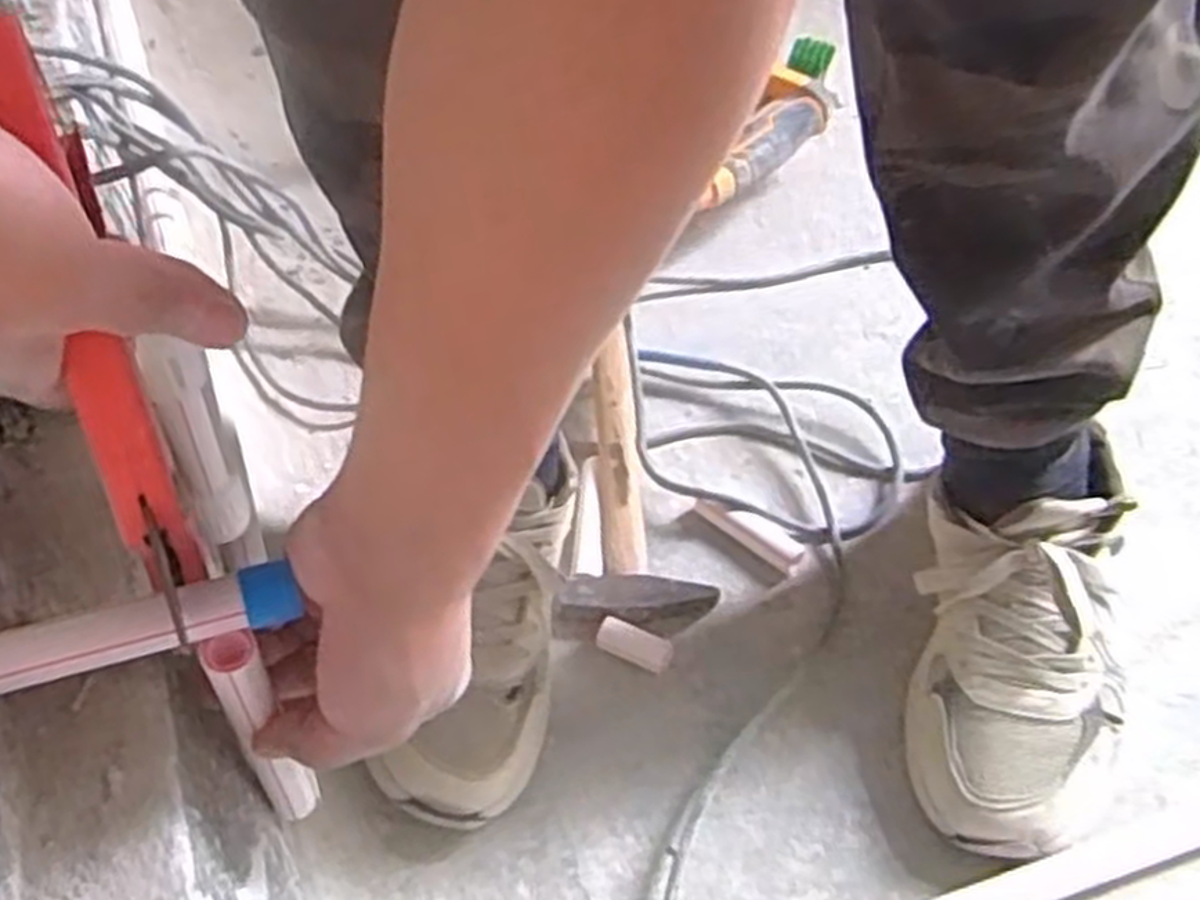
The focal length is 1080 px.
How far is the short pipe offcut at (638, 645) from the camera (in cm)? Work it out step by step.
Endpoints: (597, 630), (670, 660)
Real size ~ 4.9 cm
Size in pixels = sqrt((670 - 597)**2 + (660 - 630)**2) = 79 px
Distance = focal length * real size / size in pixels = 1080 * 4.9 / 79 = 67.0 cm
